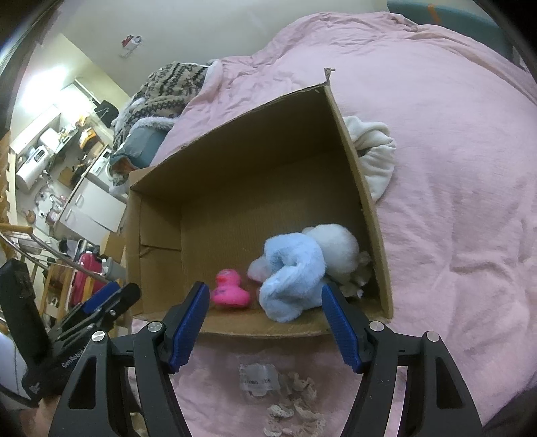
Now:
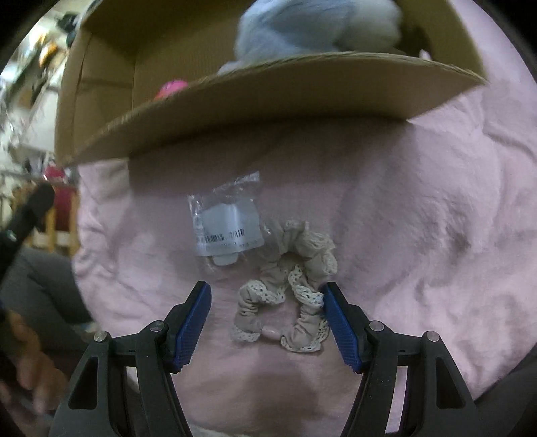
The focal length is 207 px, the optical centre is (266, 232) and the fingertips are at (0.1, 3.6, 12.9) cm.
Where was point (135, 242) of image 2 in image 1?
[194, 373]
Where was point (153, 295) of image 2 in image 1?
[208, 408]
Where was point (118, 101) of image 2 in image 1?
[171, 263]
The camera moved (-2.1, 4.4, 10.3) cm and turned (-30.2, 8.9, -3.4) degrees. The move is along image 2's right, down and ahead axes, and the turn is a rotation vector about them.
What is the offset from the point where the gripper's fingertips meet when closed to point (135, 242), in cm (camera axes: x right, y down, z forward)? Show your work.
In image 1: (194, 373)
Lens distortion: too large to triangulate
Estimated depth ≈ 16.8 cm
Right of the camera ≈ -12.6 cm
Down from the camera ≈ 0.9 cm
Offset = (right, down, depth) - fingertips = (-12.6, 0.9, 16.8) - (0.1, 3.6, 12.9) = (-12.7, -2.7, 3.9) cm
Between the fingers? no
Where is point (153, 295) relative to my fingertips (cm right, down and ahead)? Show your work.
In image 1: (208, 408)
Lens distortion: too large to triangulate
Estimated depth ≈ 15.7 cm
Right of the camera ≈ -10.0 cm
Down from the camera ≈ 5.5 cm
Offset = (right, down, depth) - fingertips = (-10.0, 5.5, 15.7) - (0.1, 3.6, 12.9) = (-10.1, 1.9, 2.8) cm
Between the fingers? no
